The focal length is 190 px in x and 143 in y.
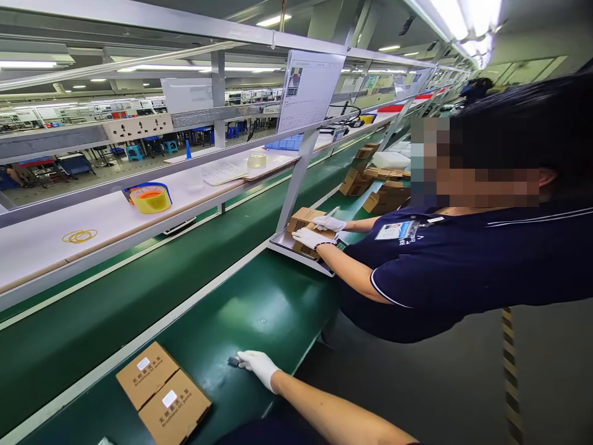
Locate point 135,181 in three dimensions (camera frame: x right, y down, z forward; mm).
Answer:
(-232, -88, 233)

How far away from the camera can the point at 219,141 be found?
932 millimetres

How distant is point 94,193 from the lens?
179 mm

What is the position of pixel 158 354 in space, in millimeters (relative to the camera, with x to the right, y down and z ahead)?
(-355, 500, 446)

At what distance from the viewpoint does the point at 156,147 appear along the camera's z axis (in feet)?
14.38

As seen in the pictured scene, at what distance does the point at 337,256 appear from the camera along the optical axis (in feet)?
2.47

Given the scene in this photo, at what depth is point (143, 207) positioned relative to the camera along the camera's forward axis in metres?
0.37

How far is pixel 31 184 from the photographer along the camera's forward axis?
87.65 inches

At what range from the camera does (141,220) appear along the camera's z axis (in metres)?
0.40

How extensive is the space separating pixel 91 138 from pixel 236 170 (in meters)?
0.43

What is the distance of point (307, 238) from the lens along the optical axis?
886 mm

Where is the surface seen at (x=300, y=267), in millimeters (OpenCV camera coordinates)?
(11, 280, 1037)

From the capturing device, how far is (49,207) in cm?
13.8

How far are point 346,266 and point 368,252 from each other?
86 millimetres

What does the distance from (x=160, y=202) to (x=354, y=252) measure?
2.190ft
